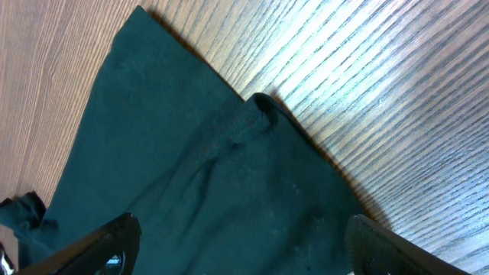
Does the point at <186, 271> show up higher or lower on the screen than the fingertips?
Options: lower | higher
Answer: lower
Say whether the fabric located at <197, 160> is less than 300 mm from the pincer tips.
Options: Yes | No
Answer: Yes
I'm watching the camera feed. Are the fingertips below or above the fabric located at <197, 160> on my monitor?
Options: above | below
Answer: below
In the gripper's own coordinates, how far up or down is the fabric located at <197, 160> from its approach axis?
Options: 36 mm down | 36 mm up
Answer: 36 mm down
